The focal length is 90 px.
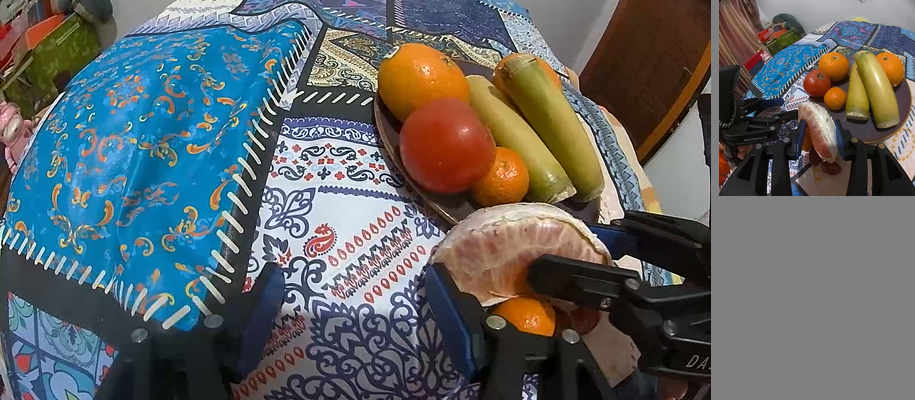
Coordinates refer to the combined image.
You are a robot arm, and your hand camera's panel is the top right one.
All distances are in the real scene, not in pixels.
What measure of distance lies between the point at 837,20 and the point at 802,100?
4.217 feet

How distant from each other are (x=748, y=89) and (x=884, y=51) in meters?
0.501

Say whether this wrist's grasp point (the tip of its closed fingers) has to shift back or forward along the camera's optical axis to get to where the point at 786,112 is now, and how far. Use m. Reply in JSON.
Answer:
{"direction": "forward", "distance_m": 0.019}

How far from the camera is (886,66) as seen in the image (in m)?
0.110

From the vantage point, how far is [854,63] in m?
0.164

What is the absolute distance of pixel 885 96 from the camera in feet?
0.296

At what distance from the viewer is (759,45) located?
47.55 inches

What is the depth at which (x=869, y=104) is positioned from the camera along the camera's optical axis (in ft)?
0.397

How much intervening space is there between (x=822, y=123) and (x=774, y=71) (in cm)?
26.5

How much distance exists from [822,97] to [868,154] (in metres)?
0.128

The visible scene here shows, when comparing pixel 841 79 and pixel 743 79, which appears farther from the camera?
pixel 743 79

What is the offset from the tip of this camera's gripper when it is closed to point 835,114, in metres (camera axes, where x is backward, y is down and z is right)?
(-0.022, -0.013, 0.027)

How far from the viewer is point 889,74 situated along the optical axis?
11.0 cm

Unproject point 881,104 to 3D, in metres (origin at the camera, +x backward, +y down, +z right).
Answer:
(-0.093, 0.008, 0.078)

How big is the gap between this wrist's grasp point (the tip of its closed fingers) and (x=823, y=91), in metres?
0.054

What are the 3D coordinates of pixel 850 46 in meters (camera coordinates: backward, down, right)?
(-0.270, -0.175, 0.112)

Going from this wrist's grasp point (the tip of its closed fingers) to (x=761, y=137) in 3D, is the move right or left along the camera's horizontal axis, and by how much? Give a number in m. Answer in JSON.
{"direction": "left", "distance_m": 0.073}

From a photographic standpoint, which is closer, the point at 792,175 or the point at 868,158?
the point at 868,158

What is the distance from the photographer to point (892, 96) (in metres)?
0.087

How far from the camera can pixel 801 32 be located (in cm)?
122.7

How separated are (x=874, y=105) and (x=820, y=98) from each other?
98 mm

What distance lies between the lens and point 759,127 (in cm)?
10.1

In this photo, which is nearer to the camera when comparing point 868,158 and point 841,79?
point 868,158

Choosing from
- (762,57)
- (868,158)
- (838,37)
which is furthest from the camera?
(762,57)

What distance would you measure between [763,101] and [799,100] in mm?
82

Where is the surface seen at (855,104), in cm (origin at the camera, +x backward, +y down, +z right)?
(-11.7, 0.9, 5.1)

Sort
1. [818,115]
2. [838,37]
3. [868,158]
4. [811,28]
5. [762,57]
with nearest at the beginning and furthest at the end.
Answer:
[868,158] → [818,115] → [838,37] → [762,57] → [811,28]
